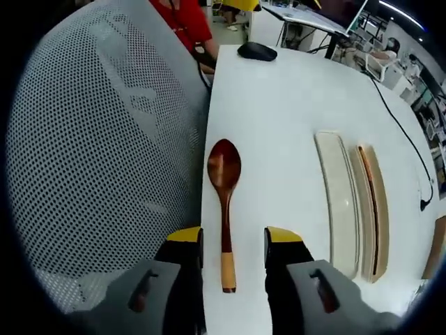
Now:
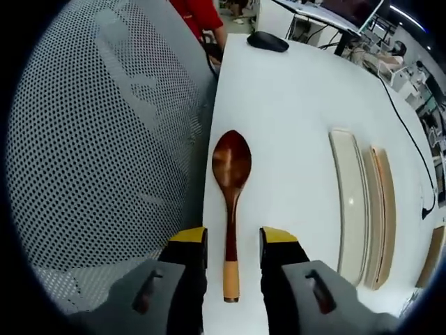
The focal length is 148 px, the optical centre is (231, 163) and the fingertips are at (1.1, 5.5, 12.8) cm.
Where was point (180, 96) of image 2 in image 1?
[177, 107]
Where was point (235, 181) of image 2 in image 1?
[227, 182]
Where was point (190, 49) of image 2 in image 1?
[183, 62]
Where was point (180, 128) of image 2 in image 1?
[179, 137]
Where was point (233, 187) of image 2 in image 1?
[225, 187]
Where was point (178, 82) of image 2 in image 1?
[174, 93]
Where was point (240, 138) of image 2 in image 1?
[231, 146]
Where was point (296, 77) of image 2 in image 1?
[284, 85]
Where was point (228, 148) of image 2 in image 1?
[220, 154]
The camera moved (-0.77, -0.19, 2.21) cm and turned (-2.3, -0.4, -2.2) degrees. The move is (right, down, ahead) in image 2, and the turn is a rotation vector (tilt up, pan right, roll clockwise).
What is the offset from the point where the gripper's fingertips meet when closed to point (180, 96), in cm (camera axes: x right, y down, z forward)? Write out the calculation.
In image 1: (177, 107)
Lens distortion: too large to triangulate
Depth ≈ 15.2 cm
Right of the camera ≈ -5.8 cm
Down from the camera ≈ -7.7 cm
Offset = (right, down, depth) - fingertips = (-5.8, -7.7, 15.2) - (1.1, 5.5, 12.8) = (-6.9, -13.2, 2.4) cm
Would closing now pinch that exact spot? no
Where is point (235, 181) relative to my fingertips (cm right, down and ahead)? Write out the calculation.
In image 1: (227, 182)
Lens distortion: small
With the camera's turn undone = (227, 182) rotated by (2.3, 0.4, 2.2) degrees = (227, 176)
Disparity in x = 227 - 235 = -8 px, too small to triangulate
Depth ≈ 14.5 cm
Right of the camera = (x - centre x) * depth / focal length = (235 - 231) * 14.5 / 148 = 0.4 cm
Down from the camera = (y - centre y) * depth / focal length = (181 - 163) * 14.5 / 148 = 1.8 cm
Offset = (right, down, depth) - fingertips = (0.4, 1.8, 14.5) - (1.1, 5.5, 12.8) = (-0.7, -3.7, 1.7) cm
Would closing now pinch that exact spot? no
